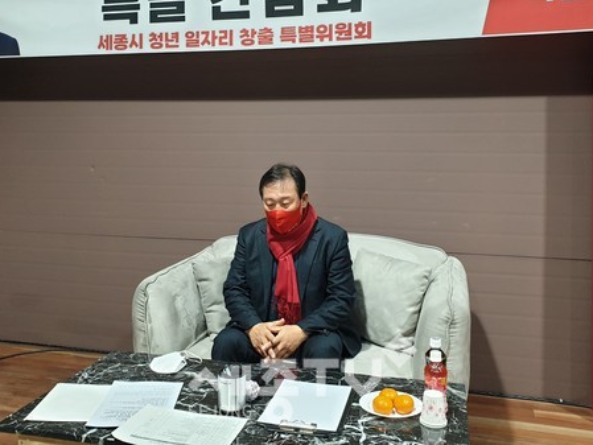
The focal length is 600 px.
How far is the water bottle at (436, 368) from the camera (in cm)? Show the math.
Opposite edges: (435, 336), (435, 390)
Physical span ≈ 14.8 cm
Apparent span = 390 − 336 = 54 px
Depth = focal length × physical span ÷ apparent span = 600 × 14.8 ÷ 54 = 164.4 cm
